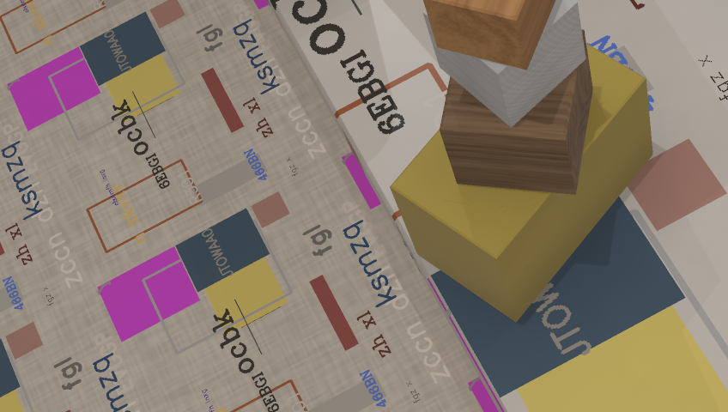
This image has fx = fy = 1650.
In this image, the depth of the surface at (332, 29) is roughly 0.84 metres.
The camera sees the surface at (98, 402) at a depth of 1.47 metres.
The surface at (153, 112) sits 1.59 metres from the camera.
